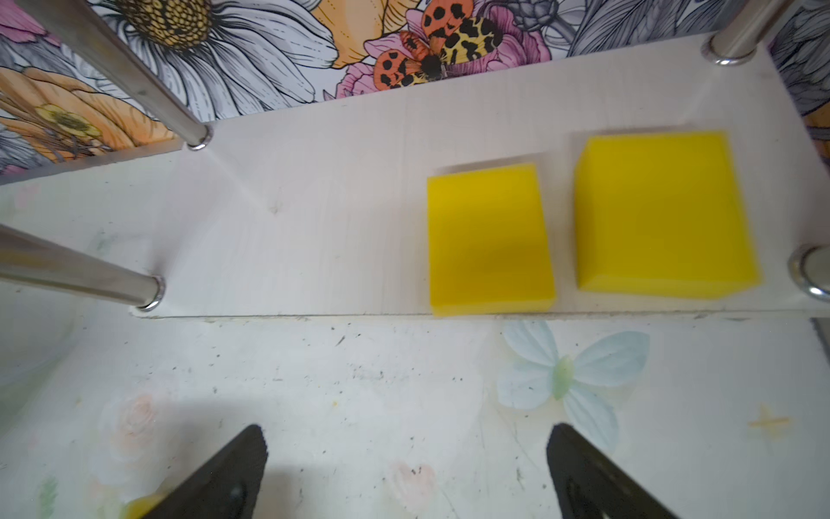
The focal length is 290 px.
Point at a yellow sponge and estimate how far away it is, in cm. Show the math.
Pixel: (664, 240)
Edge pixels: (664, 134), (669, 296)
Size in pixels = √((669 − 664)² + (296 − 134)²) = 162 px
Physical size ≈ 9.0 cm
Depth = focal length × physical size ÷ size in pixels = 290 × 9.0 ÷ 162 = 16.1 cm
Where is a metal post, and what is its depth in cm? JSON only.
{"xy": [70, 18], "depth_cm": 20.2}
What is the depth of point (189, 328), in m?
0.317
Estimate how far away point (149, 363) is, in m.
0.313
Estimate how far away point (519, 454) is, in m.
0.220
